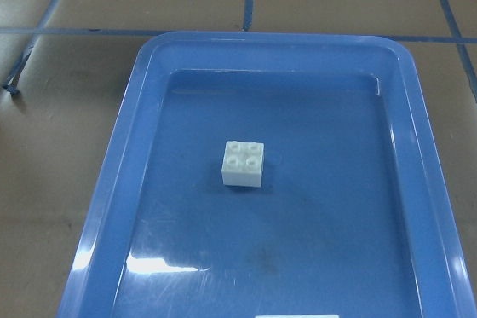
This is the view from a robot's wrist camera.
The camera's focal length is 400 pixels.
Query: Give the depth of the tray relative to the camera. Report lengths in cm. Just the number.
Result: 31.3
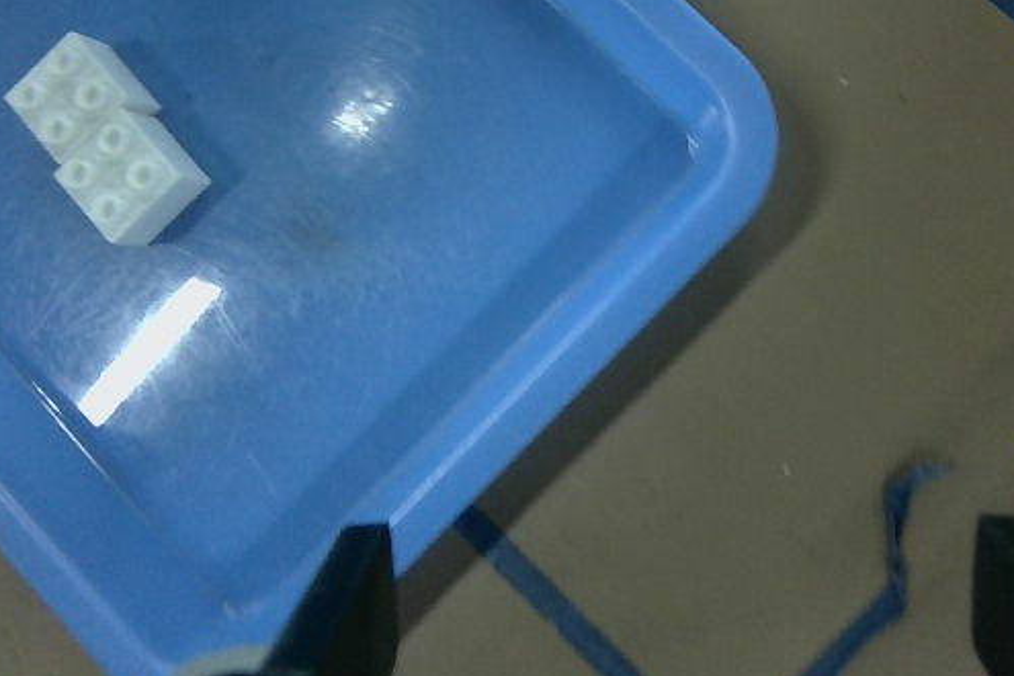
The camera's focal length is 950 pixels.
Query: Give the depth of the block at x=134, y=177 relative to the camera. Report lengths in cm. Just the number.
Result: 30.6
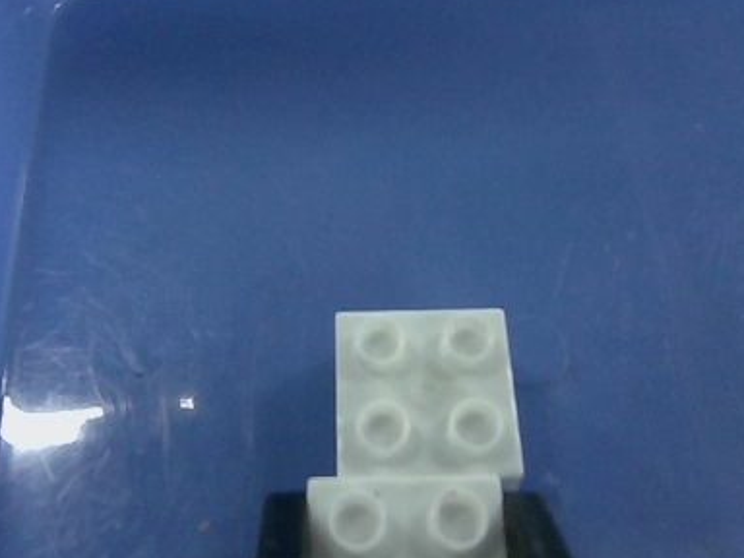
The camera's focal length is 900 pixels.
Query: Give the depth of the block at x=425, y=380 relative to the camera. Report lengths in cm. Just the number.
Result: 16.1
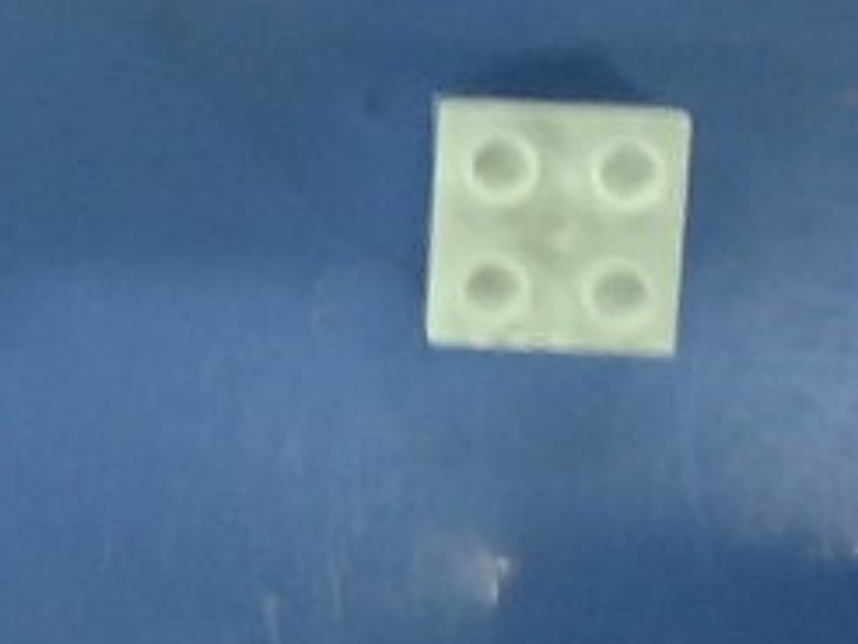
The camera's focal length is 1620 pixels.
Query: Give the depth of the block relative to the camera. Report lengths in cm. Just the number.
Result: 20.5
